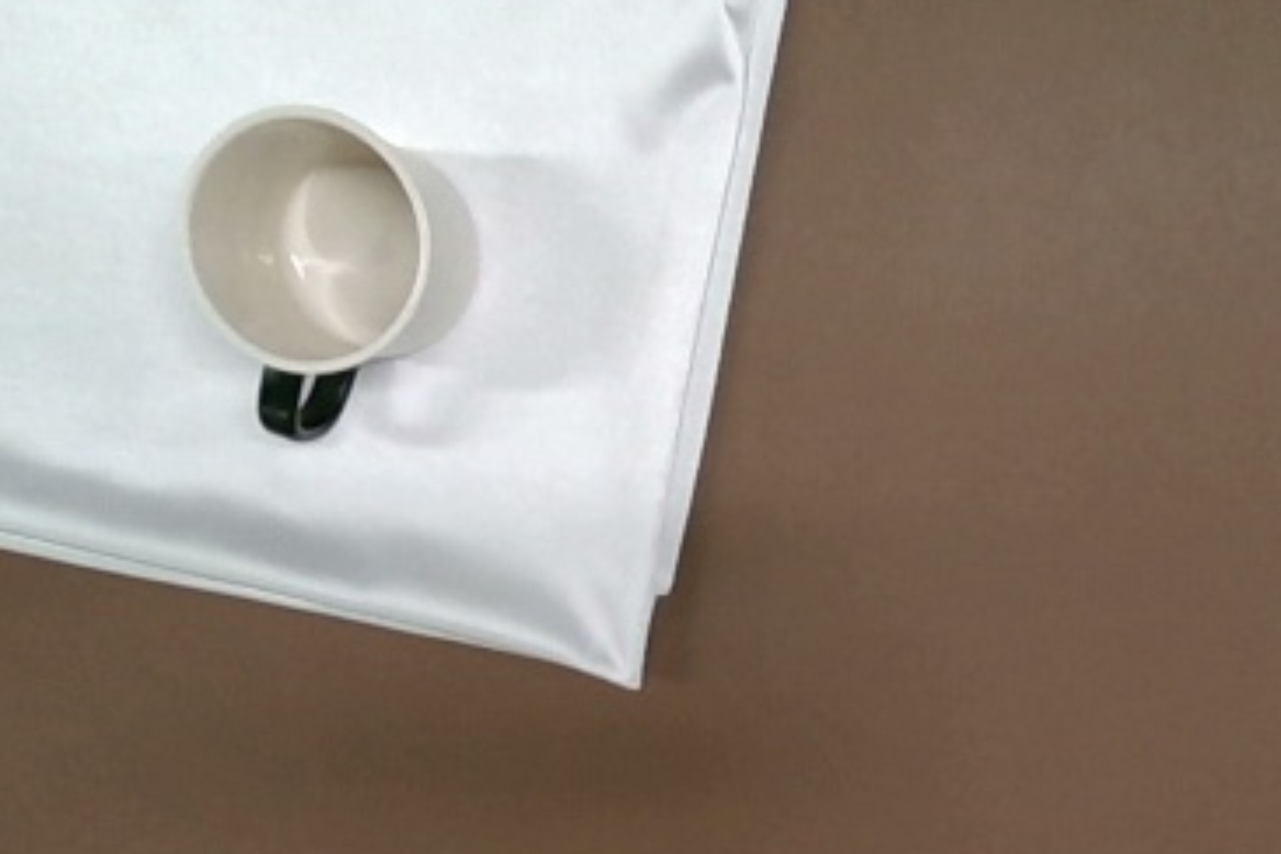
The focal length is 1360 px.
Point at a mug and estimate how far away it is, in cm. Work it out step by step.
Pixel: (334, 246)
Opposite edges: (210, 310), (456, 191)
Size in pixels = sqrt((456 - 210)^2 + (310 - 191)^2) = 273 px
Real size: about 10.6 cm
Distance from the camera = focal length * real size / size in pixels = 1360 * 10.6 / 273 = 52.8 cm
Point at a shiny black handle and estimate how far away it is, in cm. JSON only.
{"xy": [302, 404], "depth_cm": 53.7}
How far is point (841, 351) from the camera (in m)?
0.584
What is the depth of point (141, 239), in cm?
57.9
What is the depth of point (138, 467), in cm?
59.6
